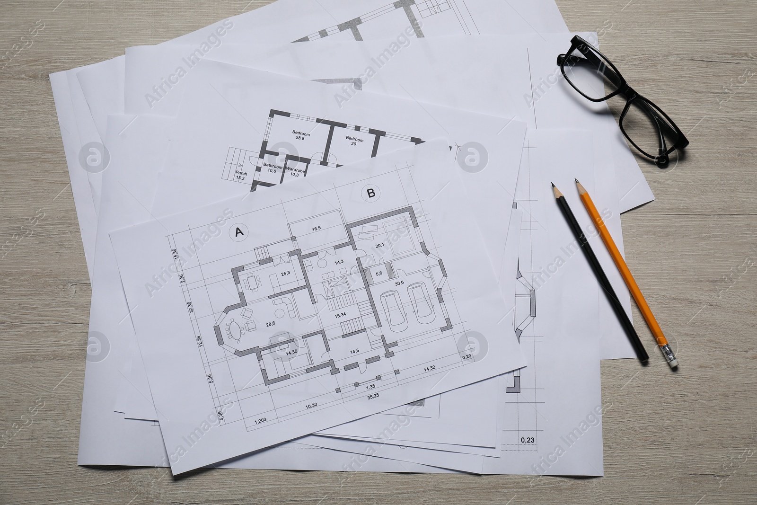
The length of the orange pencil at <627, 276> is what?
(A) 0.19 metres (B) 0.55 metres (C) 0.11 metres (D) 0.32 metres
(A) 0.19 metres
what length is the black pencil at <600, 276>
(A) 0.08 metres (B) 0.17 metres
(B) 0.17 metres
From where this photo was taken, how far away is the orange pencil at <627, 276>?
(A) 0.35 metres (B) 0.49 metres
(B) 0.49 metres
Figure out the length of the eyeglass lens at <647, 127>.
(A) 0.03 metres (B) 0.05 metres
(B) 0.05 metres
